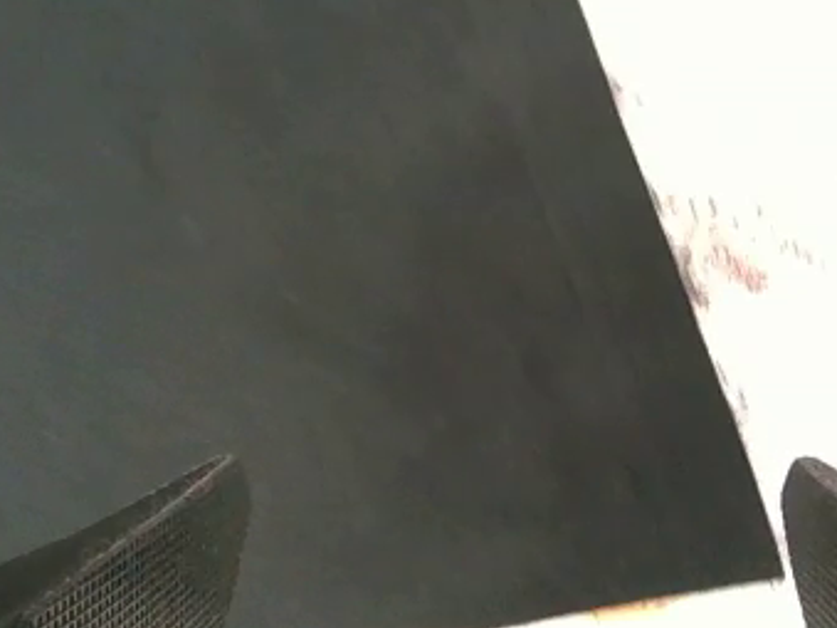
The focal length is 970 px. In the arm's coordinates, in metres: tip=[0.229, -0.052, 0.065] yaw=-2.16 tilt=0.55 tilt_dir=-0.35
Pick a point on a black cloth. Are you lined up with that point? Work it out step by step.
Black cloth: at (179, 132)
Spot straight below the gripper: (554, 364)
Gap right in the image ≈ -0.075 m
Gap up in the image ≈ 0.046 m
Image right, in the arm's axes = (cos(yaw), sin(yaw)) = (cos(-2.16), sin(-2.16)) = (-0.556, -0.831)
Image up, in the arm's axes = (-sin(yaw), cos(yaw)) = (0.831, -0.556)
Move = gap right × image right + gap up × image up = -0.075 × (-0.556, -0.831) + 0.046 × (0.831, -0.556) = (0.080, 0.037) m
New position = tip + move = (0.229, -0.052) + (0.080, 0.037) = (0.309, -0.015) m
Length of the move = √(0.080² + 0.037²) = 0.088 m
Lined up (within 0.02 m)? 0.088 ≥ 0.02, so no
